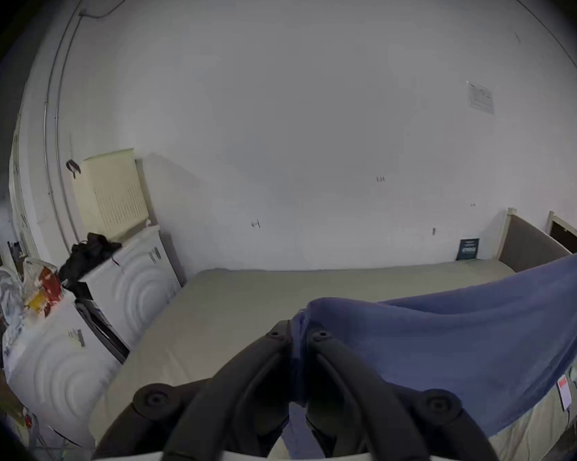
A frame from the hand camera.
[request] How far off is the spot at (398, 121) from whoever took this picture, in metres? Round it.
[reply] Around 0.72 m.
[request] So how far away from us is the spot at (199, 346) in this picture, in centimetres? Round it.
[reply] I'd say 62 cm.
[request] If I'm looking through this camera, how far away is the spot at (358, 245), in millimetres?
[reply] About 979 mm from the camera.
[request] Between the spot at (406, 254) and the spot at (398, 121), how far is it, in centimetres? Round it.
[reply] They're about 70 cm apart.
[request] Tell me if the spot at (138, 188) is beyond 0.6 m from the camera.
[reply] Yes
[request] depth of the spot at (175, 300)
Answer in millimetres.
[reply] Around 886 mm.
